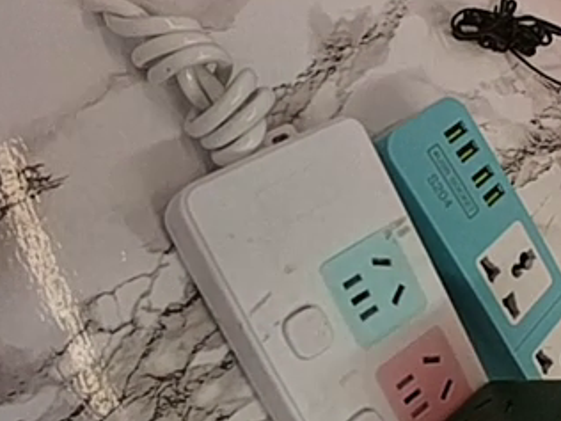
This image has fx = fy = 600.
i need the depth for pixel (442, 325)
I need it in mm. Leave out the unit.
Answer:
217
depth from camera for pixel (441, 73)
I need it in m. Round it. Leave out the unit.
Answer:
0.28
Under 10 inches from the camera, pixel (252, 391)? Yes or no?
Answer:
yes
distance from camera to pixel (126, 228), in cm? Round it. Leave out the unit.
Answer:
21
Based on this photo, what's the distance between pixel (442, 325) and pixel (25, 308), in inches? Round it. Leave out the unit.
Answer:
6
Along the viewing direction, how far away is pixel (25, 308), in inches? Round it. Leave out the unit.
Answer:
8
